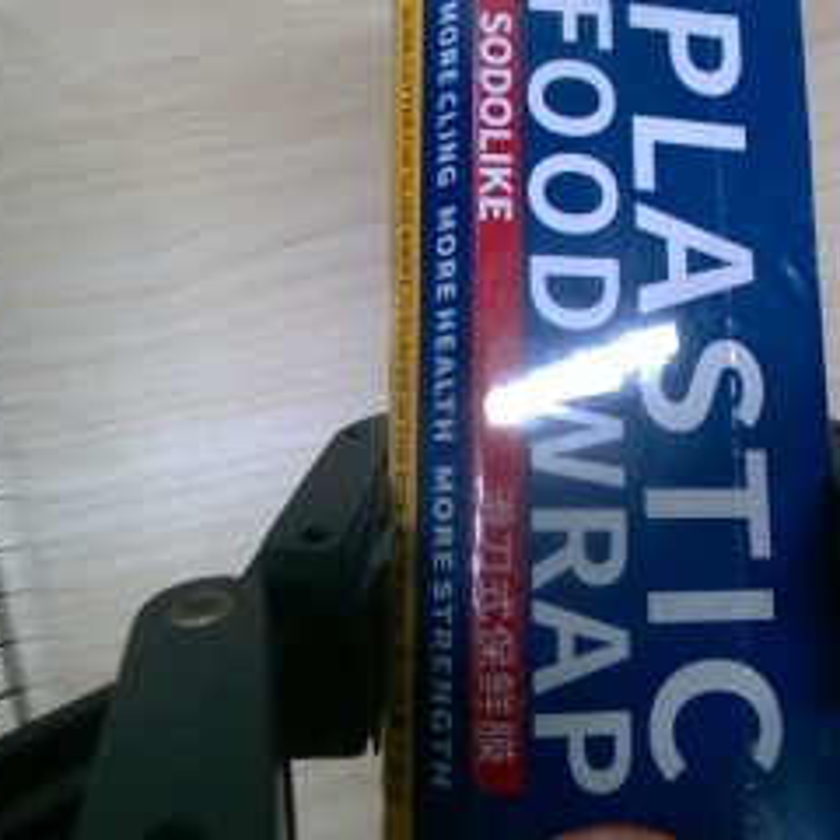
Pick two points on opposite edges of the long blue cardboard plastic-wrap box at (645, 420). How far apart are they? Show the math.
True span: about 4.9 cm
Endpoints: (393, 420), (827, 420)
Apparent span = 827 - 393 = 434 px
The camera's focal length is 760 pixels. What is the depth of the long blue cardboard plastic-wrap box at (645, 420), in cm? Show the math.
Distance from the camera = focal length * true span / apparent span = 760 * 4.9 / 434 = 8.6 cm
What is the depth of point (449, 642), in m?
0.078
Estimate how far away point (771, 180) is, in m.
0.092
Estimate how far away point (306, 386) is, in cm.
22.2
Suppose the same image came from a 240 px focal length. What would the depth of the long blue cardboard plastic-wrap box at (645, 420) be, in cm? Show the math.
Distance from the camera = focal length * true span / apparent span = 240 * 4.9 / 434 = 2.7 cm
